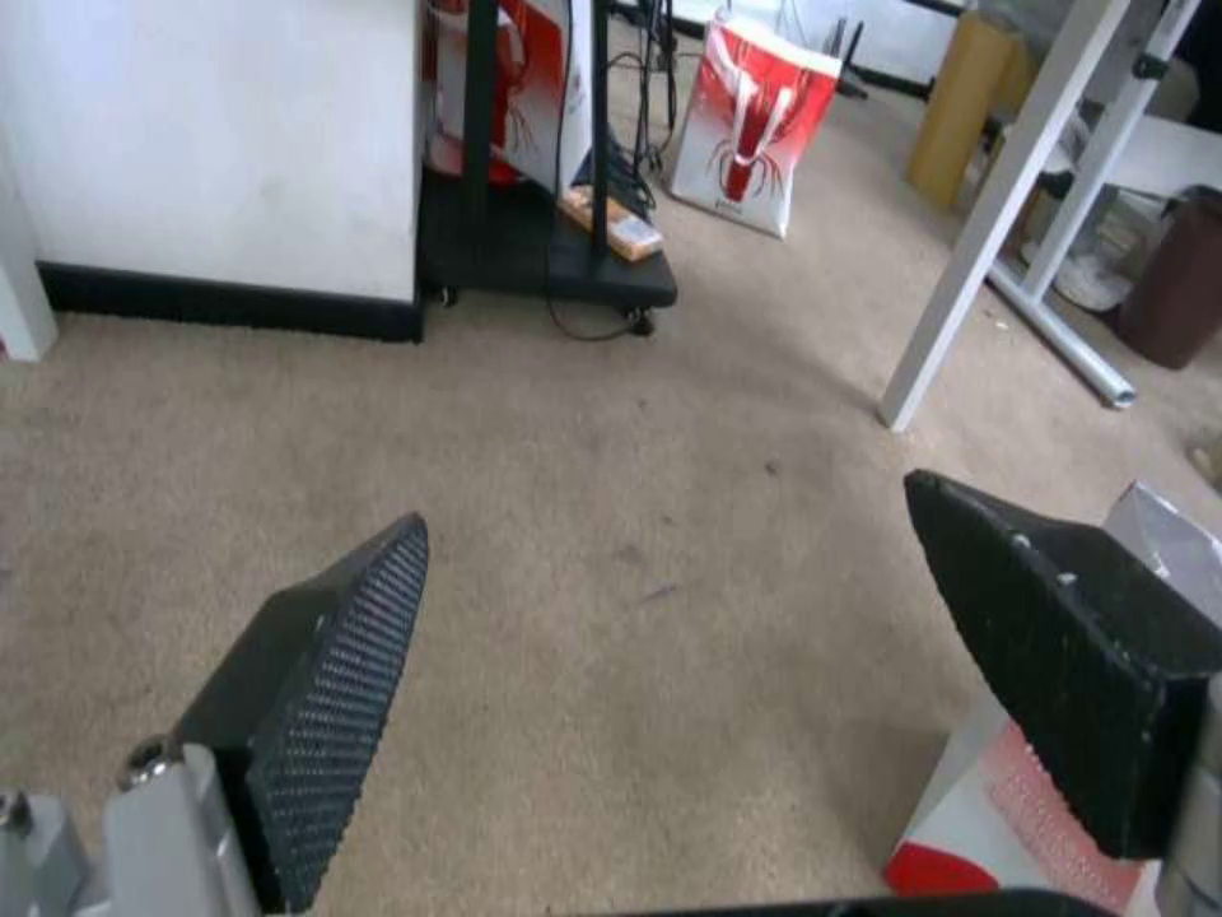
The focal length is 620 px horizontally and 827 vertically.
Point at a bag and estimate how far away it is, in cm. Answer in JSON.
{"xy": [761, 93], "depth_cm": 131.7}
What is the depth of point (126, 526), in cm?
60.7
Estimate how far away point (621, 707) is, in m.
0.612
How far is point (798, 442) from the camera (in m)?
0.966
